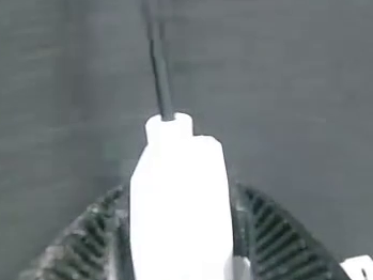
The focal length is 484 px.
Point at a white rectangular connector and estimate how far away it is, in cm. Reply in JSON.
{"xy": [182, 240], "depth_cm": 11.3}
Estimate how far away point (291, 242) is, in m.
0.11
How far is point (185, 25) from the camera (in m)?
0.15
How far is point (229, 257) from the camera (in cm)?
11.7
